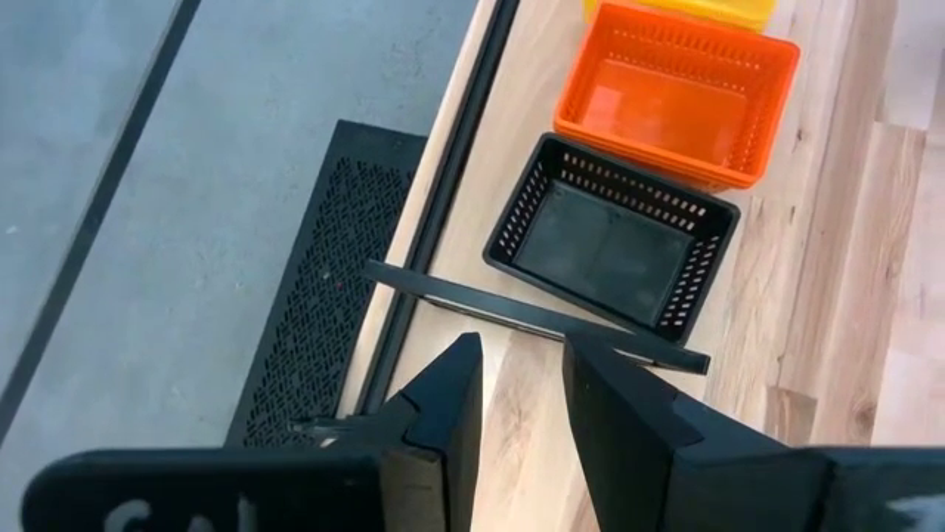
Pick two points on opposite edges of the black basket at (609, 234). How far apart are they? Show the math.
Actual size ≈ 15.7 cm
Edges: (513, 194), (712, 280)
Size in the image = √((712 − 513)² + (280 − 194)²) = 217 px
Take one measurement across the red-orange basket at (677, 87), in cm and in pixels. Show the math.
Actual size ≈ 15.5 cm
Edges: (574, 64), (777, 125)
Size in the image = √((777 − 574)² + (125 − 64)²) = 212 px
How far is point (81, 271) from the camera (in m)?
1.533
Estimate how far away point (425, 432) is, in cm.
6.3
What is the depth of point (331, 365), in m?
0.752
